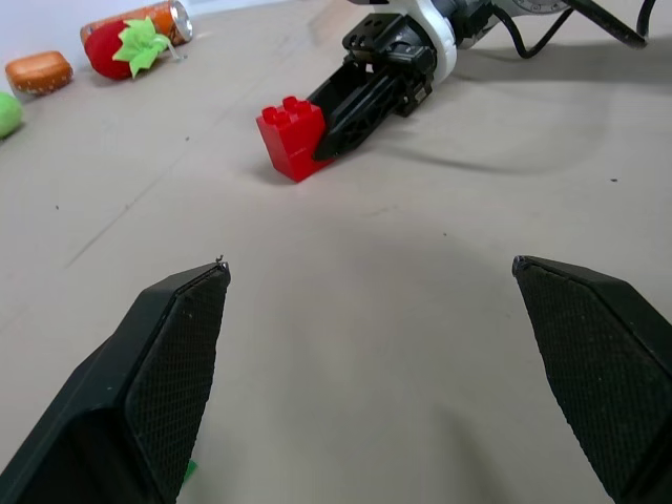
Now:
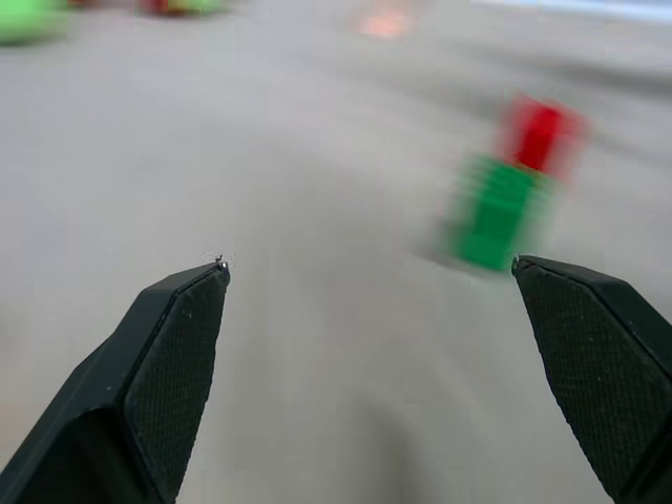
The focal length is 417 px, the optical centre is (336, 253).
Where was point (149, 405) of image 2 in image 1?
on the gripper
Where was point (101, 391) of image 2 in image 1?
on the gripper
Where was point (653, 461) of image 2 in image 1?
on the gripper
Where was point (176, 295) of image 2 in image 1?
on the gripper
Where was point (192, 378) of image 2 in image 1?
on the gripper
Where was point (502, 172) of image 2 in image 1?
moved
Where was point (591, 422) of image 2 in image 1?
on the gripper
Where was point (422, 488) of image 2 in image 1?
out of view
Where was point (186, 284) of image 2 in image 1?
on the gripper
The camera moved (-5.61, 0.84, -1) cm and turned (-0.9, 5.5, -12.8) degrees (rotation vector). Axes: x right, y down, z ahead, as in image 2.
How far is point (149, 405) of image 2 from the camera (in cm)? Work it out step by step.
Same point in image 1: it moves with the camera, so can't triangulate
Estimated depth ≈ 6.2 cm
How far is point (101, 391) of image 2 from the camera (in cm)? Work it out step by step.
Same point in image 1: it moves with the camera, so can't triangulate
Estimated depth ≈ 5.7 cm
